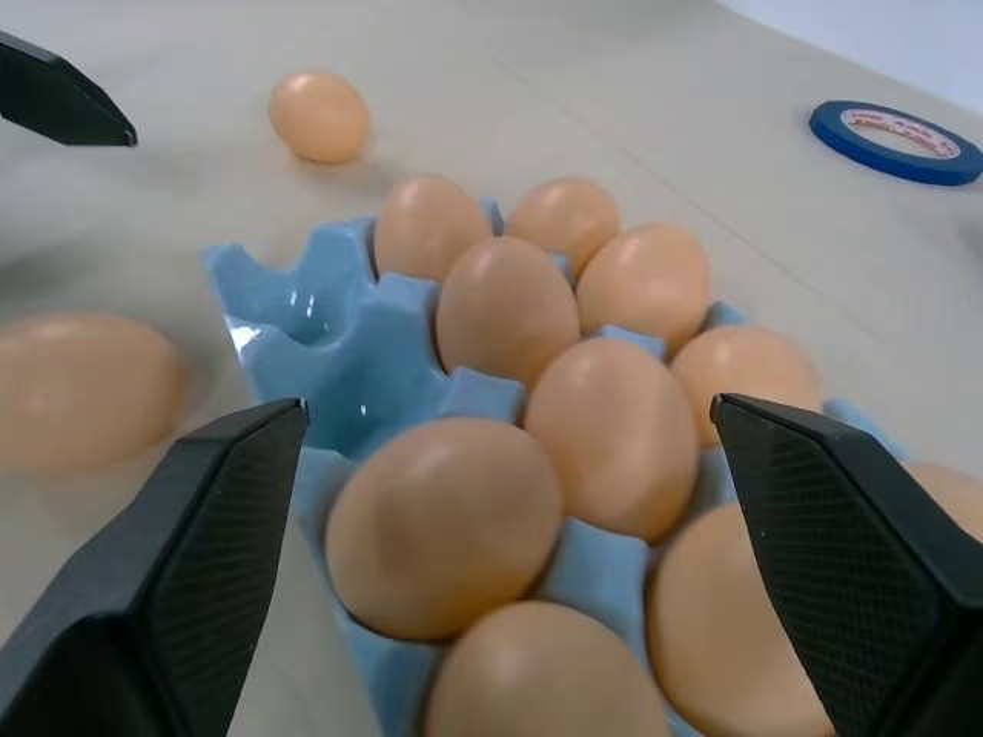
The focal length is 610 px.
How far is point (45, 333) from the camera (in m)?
0.148
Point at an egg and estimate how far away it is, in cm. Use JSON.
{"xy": [608, 415], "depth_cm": 13.4}
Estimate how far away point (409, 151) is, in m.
0.330
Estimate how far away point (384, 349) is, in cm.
17.2
